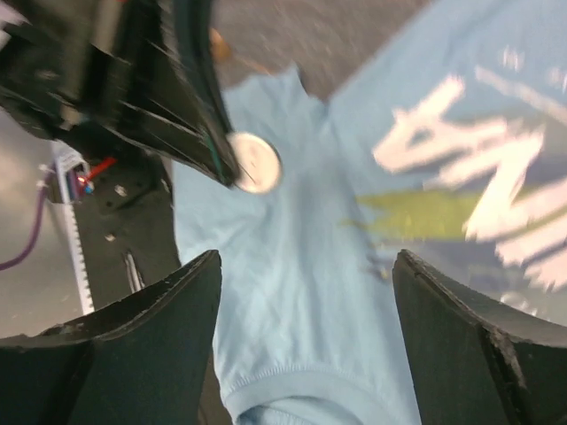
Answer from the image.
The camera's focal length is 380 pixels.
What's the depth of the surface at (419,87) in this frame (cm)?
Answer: The surface at (419,87) sits about 36.9 cm away.
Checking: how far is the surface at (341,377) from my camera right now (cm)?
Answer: The surface at (341,377) sits about 28.4 cm away.
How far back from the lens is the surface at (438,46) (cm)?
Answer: Roughly 38.0 cm from the viewpoint.
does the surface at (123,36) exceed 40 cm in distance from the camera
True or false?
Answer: false
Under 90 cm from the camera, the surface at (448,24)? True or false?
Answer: true
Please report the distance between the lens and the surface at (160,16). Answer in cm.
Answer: About 19.7 cm.
